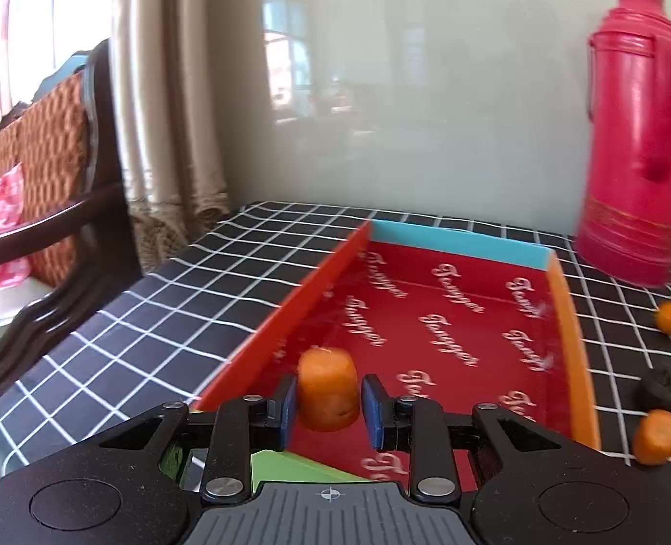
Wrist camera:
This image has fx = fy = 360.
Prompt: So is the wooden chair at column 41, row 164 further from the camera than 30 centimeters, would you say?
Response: yes

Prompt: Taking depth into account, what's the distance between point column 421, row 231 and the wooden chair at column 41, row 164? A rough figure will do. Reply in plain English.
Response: Around 86 centimeters.

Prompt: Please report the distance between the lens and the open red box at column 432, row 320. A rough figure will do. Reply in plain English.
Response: Roughly 27 centimeters from the viewpoint.

